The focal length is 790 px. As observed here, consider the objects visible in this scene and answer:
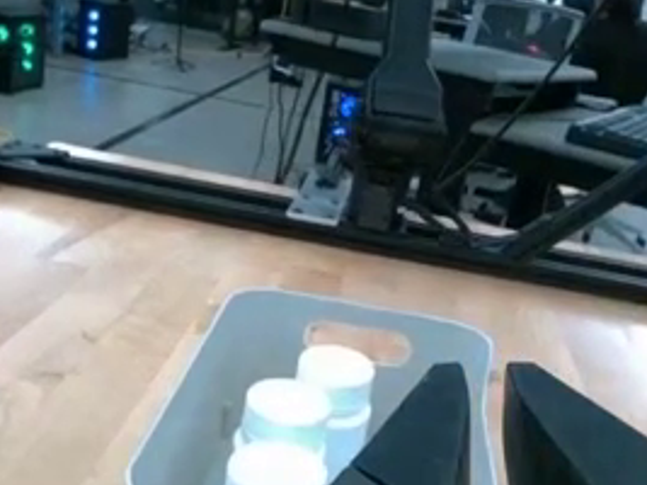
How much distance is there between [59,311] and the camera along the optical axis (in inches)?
21.65

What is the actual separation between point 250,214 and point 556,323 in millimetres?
307

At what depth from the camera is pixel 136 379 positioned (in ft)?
1.581

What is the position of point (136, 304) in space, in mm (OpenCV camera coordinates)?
(-131, 44, 576)

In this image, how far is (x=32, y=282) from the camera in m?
0.585

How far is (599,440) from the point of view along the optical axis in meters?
0.077

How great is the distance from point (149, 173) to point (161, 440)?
22.32 inches

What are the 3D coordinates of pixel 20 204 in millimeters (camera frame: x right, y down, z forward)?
(-269, -33, 736)

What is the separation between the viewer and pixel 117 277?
0.617m

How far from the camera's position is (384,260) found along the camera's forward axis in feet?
2.458

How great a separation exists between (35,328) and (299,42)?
909mm

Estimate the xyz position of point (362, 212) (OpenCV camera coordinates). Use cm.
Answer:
(4.1, -3.0, 78.4)

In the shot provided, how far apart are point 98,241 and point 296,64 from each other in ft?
2.446

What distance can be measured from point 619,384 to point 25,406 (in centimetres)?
40.2

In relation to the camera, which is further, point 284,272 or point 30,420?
point 284,272

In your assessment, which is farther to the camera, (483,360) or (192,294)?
(192,294)

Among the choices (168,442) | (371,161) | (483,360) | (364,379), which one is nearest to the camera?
(168,442)

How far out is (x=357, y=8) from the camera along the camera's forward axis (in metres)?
1.294

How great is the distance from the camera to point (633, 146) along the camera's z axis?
4.076 ft

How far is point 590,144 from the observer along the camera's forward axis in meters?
1.264

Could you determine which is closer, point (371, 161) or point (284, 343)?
point (284, 343)

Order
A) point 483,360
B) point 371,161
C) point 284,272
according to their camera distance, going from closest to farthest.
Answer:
1. point 483,360
2. point 284,272
3. point 371,161

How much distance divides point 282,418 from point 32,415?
17.3cm
